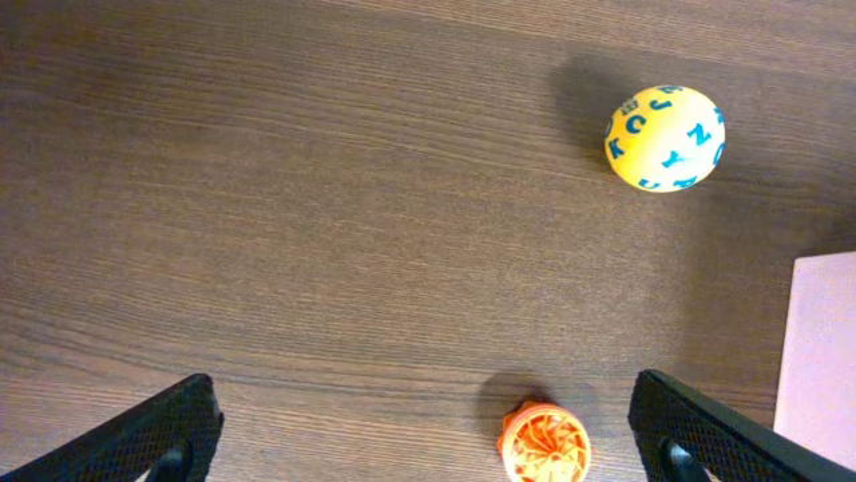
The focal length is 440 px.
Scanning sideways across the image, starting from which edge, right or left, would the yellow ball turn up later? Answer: left
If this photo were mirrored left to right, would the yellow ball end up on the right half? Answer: no
